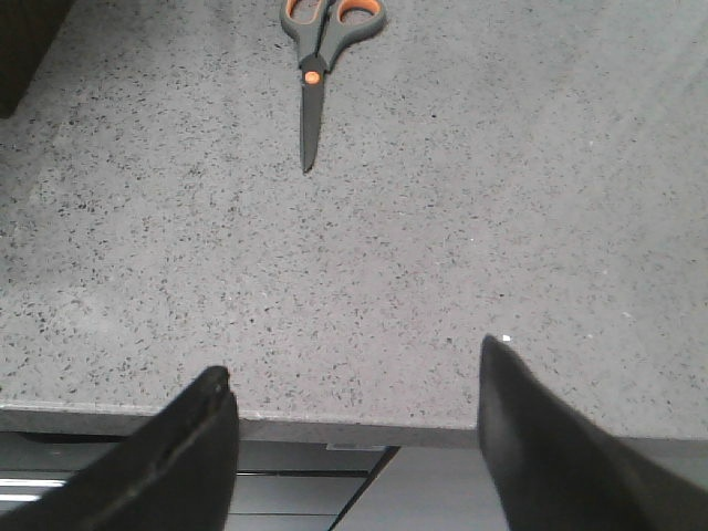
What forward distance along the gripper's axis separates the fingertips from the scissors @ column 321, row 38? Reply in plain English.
Only counting the approach direction, the scissors @ column 321, row 38 is forward of the fingertip plane by 0.335 m.
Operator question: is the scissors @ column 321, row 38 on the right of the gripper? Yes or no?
No
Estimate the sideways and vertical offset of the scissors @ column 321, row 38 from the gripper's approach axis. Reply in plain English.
To line the gripper up with the scissors @ column 321, row 38 in its own frame, it should move 0.027 m left and 0.077 m up.
